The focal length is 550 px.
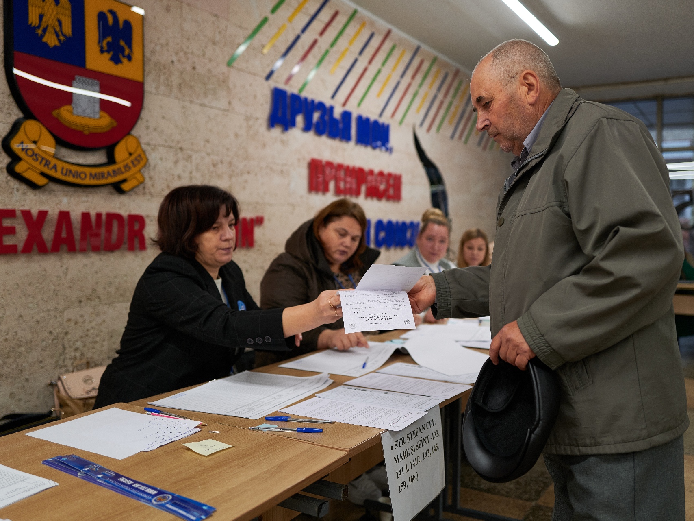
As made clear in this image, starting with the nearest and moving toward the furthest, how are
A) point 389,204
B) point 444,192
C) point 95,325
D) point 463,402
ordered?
point 463,402 < point 95,325 < point 389,204 < point 444,192

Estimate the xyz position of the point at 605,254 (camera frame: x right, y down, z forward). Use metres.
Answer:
(0.55, -0.01, 1.16)

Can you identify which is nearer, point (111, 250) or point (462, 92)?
point (111, 250)

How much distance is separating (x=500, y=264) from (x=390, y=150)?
4639 millimetres

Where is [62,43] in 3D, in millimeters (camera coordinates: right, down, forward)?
(-1511, -1155, 2945)

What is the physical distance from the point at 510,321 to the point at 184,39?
3.15 metres

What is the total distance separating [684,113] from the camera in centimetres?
814

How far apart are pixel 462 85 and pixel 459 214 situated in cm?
179

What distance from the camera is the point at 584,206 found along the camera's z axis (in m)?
1.22

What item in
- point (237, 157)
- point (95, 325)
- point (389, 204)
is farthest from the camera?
point (389, 204)

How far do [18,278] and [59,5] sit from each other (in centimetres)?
145

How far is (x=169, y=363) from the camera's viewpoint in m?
2.06

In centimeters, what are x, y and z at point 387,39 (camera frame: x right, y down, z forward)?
(43, -235, 582)

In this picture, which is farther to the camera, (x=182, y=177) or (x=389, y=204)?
(x=389, y=204)

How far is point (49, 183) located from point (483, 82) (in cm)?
241

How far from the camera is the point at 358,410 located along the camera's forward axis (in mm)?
1601

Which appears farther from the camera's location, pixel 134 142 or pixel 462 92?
pixel 462 92

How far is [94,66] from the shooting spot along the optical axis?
10.2 ft

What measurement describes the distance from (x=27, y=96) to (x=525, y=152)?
2.54 meters

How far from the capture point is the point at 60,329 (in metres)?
3.02

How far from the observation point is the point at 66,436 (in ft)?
4.60

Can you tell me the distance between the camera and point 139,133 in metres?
3.37

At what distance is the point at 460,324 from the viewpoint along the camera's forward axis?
3.29 meters
